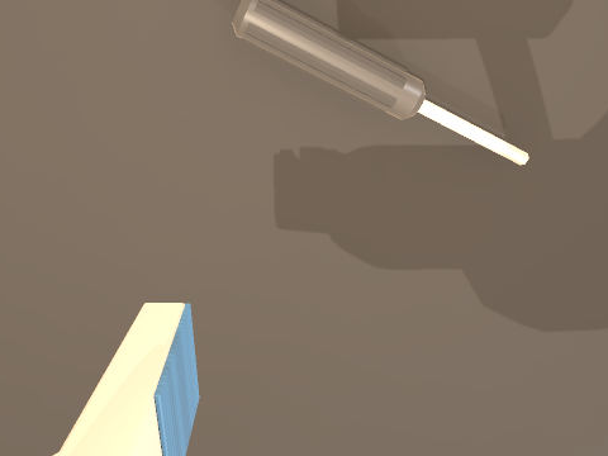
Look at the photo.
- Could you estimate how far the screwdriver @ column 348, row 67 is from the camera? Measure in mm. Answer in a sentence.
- The screwdriver @ column 348, row 67 sits 194 mm from the camera.
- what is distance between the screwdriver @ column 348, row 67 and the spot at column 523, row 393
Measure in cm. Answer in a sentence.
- A string stretched from the screwdriver @ column 348, row 67 to the spot at column 523, row 393 would measure 18.9 cm.
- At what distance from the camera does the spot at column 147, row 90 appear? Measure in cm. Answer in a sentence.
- Looking through the camera, the spot at column 147, row 90 is about 21.1 cm away.
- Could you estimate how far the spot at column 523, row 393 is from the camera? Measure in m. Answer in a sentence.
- The depth of the spot at column 523, row 393 is 0.283 m.
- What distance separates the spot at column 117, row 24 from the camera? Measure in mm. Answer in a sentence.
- The distance from the camera to the spot at column 117, row 24 is 200 mm.
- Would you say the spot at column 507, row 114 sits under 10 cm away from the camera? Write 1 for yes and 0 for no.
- 0
